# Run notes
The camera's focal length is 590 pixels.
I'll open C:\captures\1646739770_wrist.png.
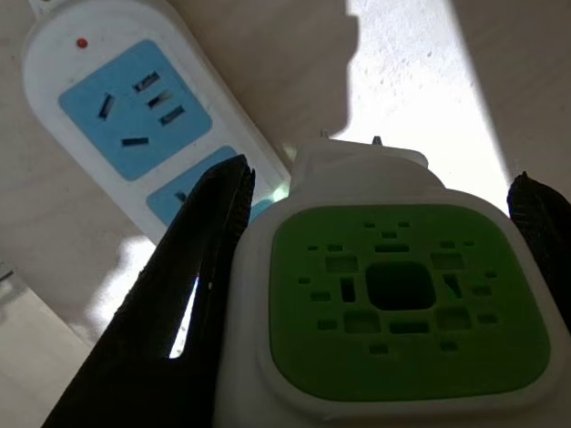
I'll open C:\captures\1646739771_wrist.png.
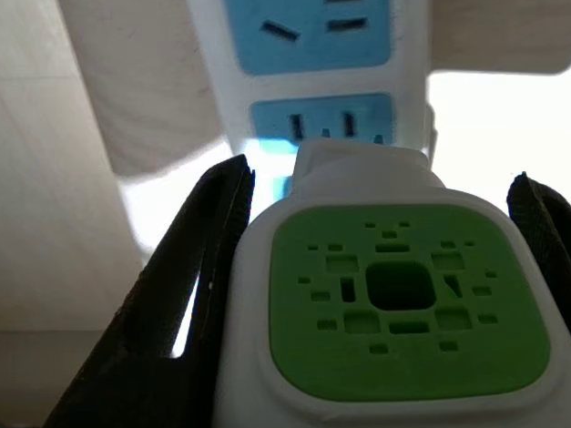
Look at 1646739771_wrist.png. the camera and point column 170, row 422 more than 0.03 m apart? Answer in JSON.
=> {"answer": true}
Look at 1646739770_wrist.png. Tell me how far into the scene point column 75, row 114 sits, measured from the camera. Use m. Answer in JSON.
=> {"answer_m": 0.190}
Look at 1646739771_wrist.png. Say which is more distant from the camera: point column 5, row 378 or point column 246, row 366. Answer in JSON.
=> {"answer": "point column 5, row 378"}
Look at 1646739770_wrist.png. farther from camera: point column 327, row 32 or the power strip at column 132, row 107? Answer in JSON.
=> {"answer": "point column 327, row 32"}
